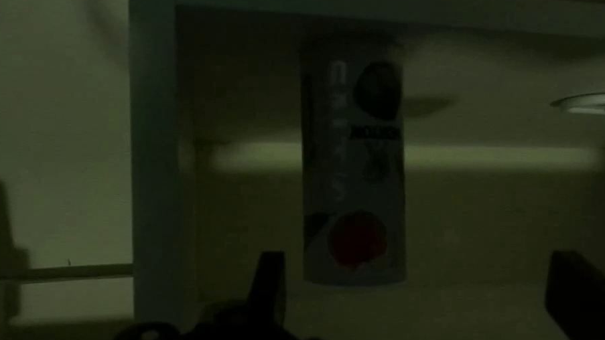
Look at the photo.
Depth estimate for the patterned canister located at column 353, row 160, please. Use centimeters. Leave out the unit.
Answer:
17.6
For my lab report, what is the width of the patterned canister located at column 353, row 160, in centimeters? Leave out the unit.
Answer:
3.8
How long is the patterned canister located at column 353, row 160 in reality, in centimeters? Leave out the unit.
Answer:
8.9
